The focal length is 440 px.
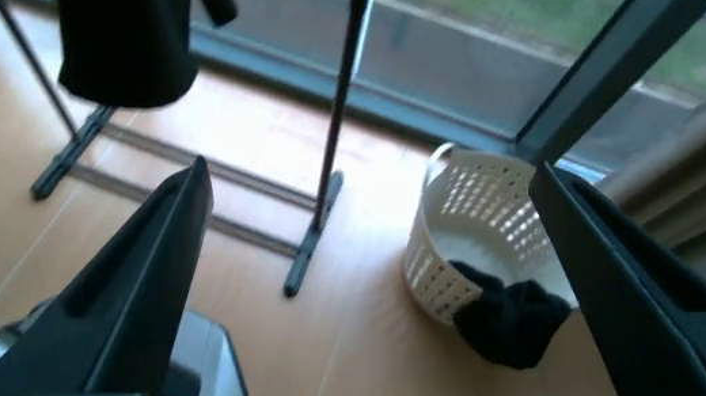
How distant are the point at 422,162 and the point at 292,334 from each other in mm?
658

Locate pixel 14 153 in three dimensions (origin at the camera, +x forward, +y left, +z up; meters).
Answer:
(1.261, 1.012, 0.132)

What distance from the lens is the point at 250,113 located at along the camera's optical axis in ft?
4.473

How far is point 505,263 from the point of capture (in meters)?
1.283

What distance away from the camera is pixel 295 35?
1386 mm

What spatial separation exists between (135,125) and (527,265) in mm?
1228

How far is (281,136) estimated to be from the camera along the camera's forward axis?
1351mm

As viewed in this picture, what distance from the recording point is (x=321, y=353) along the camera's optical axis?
119.9 cm

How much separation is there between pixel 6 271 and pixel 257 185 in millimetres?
685

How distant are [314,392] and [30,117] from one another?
118.6cm

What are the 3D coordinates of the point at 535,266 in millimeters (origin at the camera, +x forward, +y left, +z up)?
(1201, -494, -186)

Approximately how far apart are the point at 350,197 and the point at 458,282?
464mm

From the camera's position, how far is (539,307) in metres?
0.987

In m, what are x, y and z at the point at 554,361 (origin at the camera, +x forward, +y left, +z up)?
(1.270, -0.579, -0.471)

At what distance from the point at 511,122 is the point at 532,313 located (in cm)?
65.4

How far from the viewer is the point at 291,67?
141.2 cm

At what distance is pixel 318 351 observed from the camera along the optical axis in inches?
47.25

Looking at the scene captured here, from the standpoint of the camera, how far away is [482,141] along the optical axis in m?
1.411
